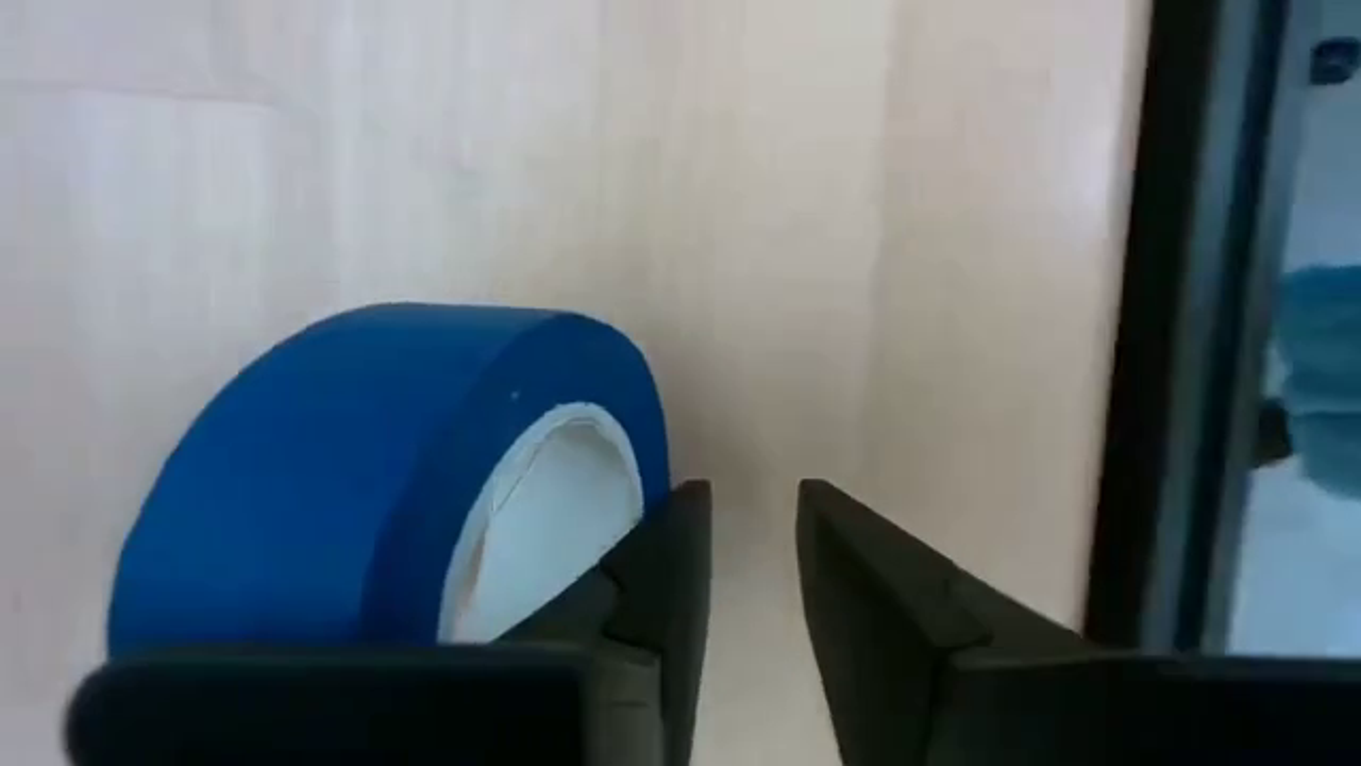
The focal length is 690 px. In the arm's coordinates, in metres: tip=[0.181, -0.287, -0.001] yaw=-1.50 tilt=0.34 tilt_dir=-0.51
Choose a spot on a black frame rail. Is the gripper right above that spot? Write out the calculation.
Black frame rail: at (1181, 320)
Going straight down, the gripper lands at: (734, 496)
Error right in the image ≈ 0.083 m
Error up in the image ≈ 0.030 m
Image right, in the arm's axes = (cos(yaw), sin(yaw)) = (cos(-1.50), sin(-1.50)) = (0.071, -0.997)
Image up, in the arm's axes = (-sin(yaw), cos(yaw)) = (0.997, 0.071)
Move = error right · image right + error up · image up = 0.083 · (0.071, -0.997) + 0.030 · (0.997, 0.071) = (0.036, -0.081) m
Target = tip + move = (0.181, -0.287) + (0.036, -0.081) = (0.217, -0.368) m
Length of the move = √(0.036² + (-0.081)²) = 0.089 m
Lined up (within 0.02 m)? 0.089 ≥ 0.02, so no
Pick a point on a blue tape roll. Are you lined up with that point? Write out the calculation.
Blue tape roll: at (385, 490)
Going straight down, the gripper lands at: (734, 496)
Error right in the image ≈ -0.046 m
Error up in the image ≈ 0.013 m
Image right, in the arm's axes = (cos(yaw), sin(yaw)) = (cos(-1.50), sin(-1.50)) = (0.071, -0.997)
Image up, in the arm's axes = (-sin(yaw), cos(yaw)) = (0.997, 0.071)
Move = error right · image right + error up · image up = -0.046 · (0.071, -0.997) + 0.013 · (0.997, 0.071) = (0.010, 0.047) m
Target = tip + move = (0.181, -0.287) + (0.010, 0.047) = (0.191, -0.240) m
Length of the move = √(0.010² + 0.047²) = 0.048 m
Lined up (within 0.02 m)? 0.048 ≥ 0.02, so no
